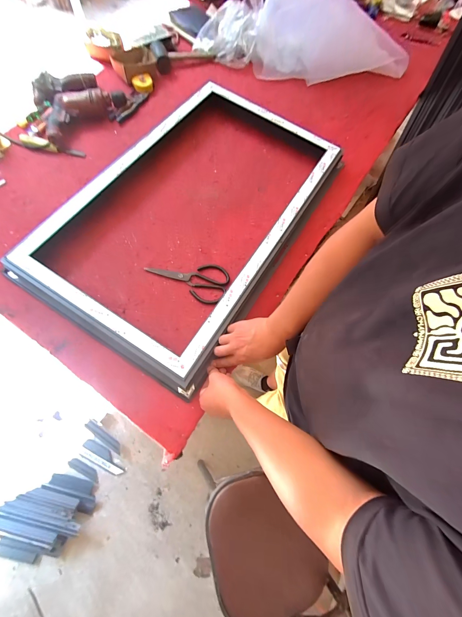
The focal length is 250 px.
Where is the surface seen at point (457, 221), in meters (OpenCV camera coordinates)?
(0.188, -0.072, 0.211)

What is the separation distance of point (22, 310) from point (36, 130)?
2.135 feet

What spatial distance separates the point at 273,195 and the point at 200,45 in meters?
0.878

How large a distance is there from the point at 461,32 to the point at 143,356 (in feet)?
5.318

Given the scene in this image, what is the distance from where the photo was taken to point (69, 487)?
45.11 inches

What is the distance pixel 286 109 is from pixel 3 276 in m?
1.199

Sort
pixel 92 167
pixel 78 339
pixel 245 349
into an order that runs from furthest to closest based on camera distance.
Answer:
1. pixel 92 167
2. pixel 78 339
3. pixel 245 349

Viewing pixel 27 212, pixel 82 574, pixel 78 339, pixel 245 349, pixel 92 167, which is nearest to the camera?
pixel 245 349

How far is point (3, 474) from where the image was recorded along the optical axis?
3.700 feet

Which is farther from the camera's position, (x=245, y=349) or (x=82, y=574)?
(x=82, y=574)

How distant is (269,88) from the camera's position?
1.112 metres

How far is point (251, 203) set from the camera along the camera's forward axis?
2.681ft

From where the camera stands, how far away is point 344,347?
0.279 m

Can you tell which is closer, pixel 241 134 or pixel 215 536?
pixel 215 536

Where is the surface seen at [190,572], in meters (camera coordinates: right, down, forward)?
(-0.183, 1.185, 1.095)

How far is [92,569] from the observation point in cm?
105.8

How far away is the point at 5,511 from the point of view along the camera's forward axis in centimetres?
103.7

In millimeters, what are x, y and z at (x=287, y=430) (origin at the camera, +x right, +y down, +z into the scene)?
(87, 190, 384)

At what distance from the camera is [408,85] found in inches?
45.22

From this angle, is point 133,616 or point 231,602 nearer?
point 231,602

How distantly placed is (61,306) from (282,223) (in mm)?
602

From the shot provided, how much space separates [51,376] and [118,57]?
1.505 meters

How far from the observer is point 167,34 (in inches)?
43.74
